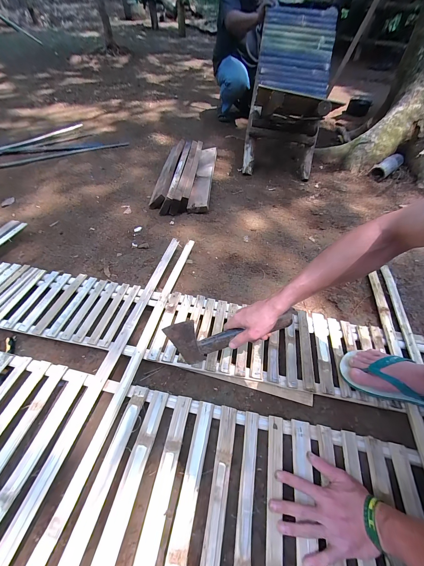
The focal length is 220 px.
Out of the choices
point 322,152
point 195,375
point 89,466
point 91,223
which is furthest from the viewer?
point 322,152

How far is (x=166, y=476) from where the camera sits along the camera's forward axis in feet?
1.40

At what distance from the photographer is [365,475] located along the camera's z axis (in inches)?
17.25

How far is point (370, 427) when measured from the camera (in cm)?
49.6

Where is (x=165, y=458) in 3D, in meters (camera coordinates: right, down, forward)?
(-0.092, 0.347, 0.441)

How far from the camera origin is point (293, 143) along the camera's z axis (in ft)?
4.60

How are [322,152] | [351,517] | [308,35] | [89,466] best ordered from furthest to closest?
[322,152] → [308,35] → [89,466] → [351,517]

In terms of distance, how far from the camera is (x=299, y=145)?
56.03 inches

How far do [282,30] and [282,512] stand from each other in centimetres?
193.9

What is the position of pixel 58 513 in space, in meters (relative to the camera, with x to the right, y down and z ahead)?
(-0.264, 0.397, 0.386)

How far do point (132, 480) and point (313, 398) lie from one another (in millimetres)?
414

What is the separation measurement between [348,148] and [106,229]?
1.50 metres

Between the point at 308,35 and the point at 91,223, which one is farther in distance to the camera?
the point at 308,35

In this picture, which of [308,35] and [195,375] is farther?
[308,35]

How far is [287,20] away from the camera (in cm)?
119.4

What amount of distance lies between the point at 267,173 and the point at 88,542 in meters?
1.59

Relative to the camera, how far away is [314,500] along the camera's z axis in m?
0.40

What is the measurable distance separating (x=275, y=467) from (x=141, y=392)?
0.32m

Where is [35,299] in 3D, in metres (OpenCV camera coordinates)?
(-0.552, 0.052, 0.698)

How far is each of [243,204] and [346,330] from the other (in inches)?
30.17

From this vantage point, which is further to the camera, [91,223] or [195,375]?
[91,223]

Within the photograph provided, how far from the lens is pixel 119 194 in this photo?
3.926 feet

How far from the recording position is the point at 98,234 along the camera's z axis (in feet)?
3.19
